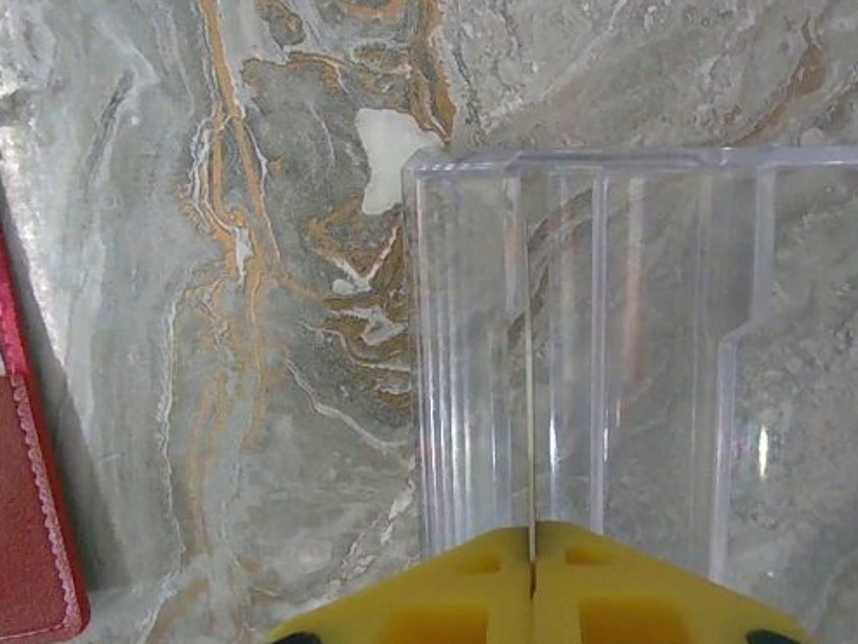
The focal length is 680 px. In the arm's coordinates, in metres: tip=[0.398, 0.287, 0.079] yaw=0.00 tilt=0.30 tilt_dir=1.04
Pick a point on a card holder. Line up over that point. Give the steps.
Card holder: at (23, 580)
Spot straight below the gripper: (485, 406)
Gap right in the picture ≈ -0.101 m
Gap up in the picture ≈ -0.032 m
Picture right, in the arm's axes = (cos(yaw), sin(yaw)) = (cos(0.00), sin(0.00)) = (1.000, 0.000)
Picture up, in the arm's axes = (-sin(yaw), cos(yaw)) = (0.000, 1.000)
Move = gap right × picture right + gap up × picture up = -0.101 × (1.000, 0.000) + (-0.032) × (0.000, 1.000) = (-0.101, -0.032) m
Goal = tip + move = (0.398, 0.287) + (-0.101, -0.032) = (0.297, 0.255) m
Distance to move = √((-0.101)² + (-0.032)²) = 0.106 m
Lined up before the move (within 0.02 m)? 0.106 ≥ 0.02, so no
